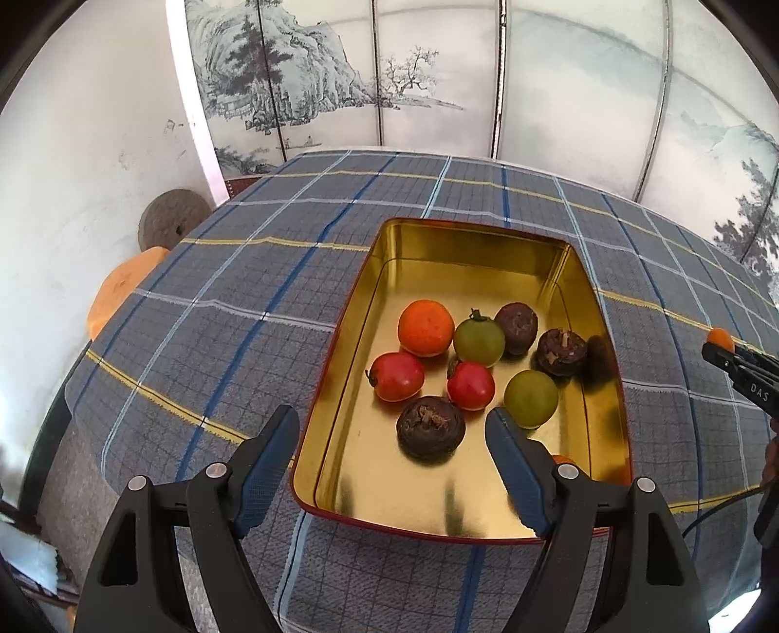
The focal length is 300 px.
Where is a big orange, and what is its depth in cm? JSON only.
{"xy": [426, 326], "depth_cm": 19.8}
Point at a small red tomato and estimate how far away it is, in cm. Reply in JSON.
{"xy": [396, 377], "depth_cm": 17.9}
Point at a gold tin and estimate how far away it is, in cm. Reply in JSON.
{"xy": [353, 475], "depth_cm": 16.6}
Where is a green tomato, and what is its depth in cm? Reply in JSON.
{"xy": [480, 339], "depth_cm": 19.0}
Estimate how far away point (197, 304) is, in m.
0.27
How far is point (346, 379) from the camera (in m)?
0.20
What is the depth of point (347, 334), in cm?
19.5
